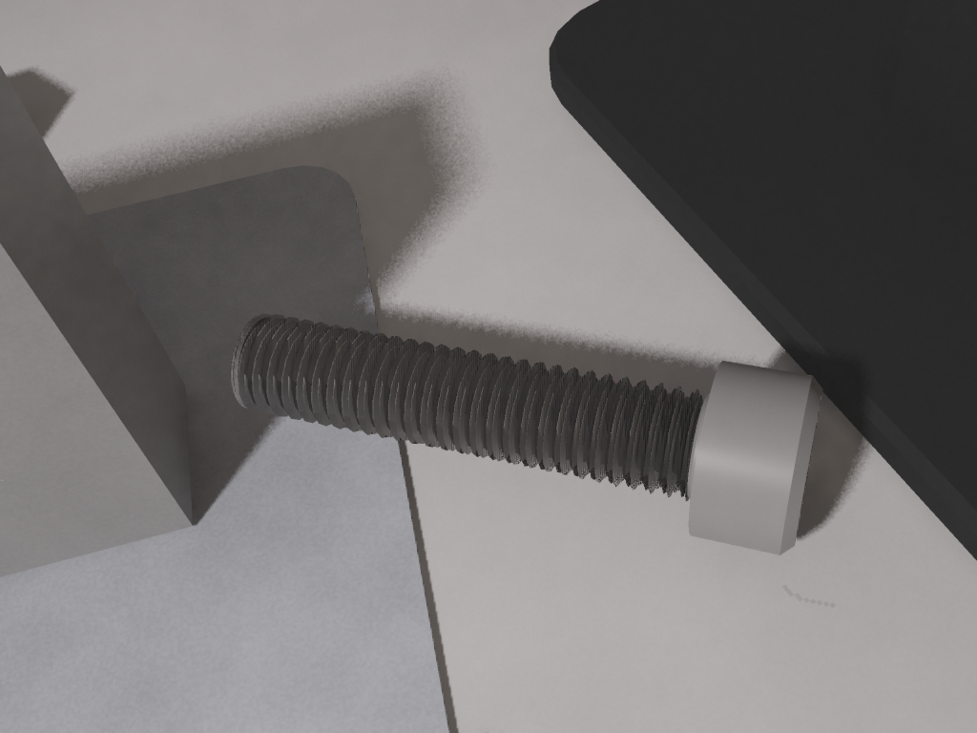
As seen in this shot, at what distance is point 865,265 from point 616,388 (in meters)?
0.066

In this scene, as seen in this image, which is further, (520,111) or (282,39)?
(282,39)

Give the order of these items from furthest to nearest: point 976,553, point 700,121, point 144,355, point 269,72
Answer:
1. point 269,72
2. point 700,121
3. point 144,355
4. point 976,553

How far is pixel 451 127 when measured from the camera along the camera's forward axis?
0.282 meters

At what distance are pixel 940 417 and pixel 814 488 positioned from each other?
0.026 metres

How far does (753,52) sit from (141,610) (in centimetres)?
19.0

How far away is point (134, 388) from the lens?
197mm

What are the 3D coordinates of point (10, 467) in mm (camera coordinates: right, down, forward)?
(-82, 17, 187)

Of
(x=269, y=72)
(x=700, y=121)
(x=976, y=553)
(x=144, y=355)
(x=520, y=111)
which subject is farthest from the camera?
(x=269, y=72)

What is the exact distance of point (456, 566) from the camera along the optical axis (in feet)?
0.663

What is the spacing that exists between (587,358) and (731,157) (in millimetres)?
60

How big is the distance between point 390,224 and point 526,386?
0.280 feet

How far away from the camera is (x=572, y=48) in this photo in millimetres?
279

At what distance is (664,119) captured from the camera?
0.843 ft

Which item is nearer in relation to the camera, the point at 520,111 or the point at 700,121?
the point at 700,121

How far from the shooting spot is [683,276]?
239mm

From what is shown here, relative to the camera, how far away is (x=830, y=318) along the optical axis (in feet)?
0.701

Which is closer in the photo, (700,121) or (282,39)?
(700,121)

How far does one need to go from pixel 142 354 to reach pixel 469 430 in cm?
6.6

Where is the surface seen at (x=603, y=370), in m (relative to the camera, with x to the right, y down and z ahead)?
(0.024, 0.001, 0.226)

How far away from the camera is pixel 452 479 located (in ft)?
0.702

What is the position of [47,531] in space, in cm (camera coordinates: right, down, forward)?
(-8.2, 3.1, 20.3)

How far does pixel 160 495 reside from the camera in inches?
7.98
